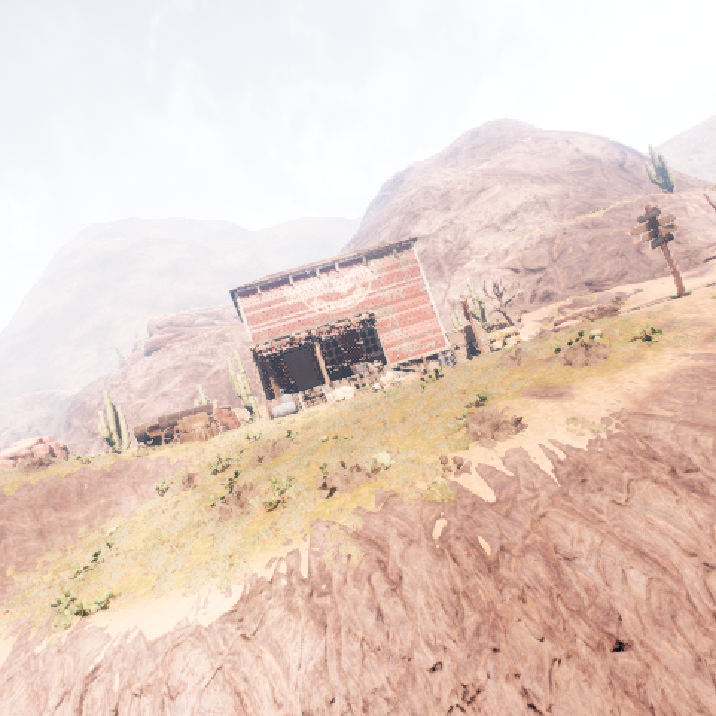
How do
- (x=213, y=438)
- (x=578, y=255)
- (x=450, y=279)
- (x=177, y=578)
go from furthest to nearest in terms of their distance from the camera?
(x=450, y=279) → (x=578, y=255) → (x=213, y=438) → (x=177, y=578)

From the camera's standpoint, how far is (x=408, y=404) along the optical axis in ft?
50.2

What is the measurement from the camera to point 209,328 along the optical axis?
66.4 meters

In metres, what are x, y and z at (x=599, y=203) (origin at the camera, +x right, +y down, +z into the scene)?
(23.21, -15.08, 48.45)

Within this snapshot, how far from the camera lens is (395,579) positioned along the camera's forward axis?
324 inches

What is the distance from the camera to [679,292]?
17.5 metres

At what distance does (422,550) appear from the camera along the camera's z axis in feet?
28.2

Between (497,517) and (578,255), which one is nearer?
(497,517)

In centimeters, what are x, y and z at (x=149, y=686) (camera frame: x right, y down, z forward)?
(-348, 546, 767)

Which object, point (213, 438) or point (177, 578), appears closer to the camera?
point (177, 578)

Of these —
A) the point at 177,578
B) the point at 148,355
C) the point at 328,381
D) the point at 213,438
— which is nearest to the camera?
the point at 177,578

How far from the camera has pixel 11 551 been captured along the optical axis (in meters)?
13.0

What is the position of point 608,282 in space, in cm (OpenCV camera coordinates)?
(1723, -529, 3477)

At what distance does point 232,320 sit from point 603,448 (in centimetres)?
6574

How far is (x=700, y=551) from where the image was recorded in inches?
308

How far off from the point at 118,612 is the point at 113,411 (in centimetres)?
2097

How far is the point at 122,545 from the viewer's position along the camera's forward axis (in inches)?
496

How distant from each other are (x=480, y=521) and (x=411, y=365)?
17124 millimetres

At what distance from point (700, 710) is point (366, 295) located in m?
21.0

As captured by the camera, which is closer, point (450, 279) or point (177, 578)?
point (177, 578)

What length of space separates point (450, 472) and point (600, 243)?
3232 cm

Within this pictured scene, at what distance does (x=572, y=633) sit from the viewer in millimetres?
7381

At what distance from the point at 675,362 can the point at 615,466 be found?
4.26 metres
